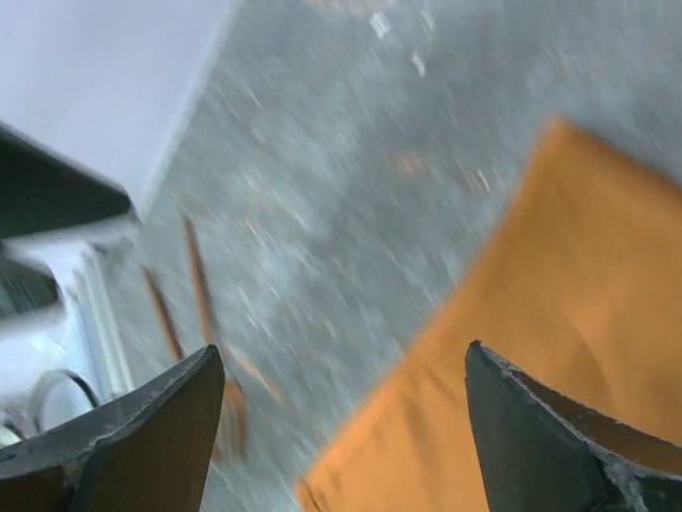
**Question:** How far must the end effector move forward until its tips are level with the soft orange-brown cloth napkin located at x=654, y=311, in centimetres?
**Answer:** The soft orange-brown cloth napkin located at x=654, y=311: 3.7cm.

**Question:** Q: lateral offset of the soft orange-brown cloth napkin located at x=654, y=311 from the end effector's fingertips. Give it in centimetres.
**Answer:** Around 11.3cm to the right.

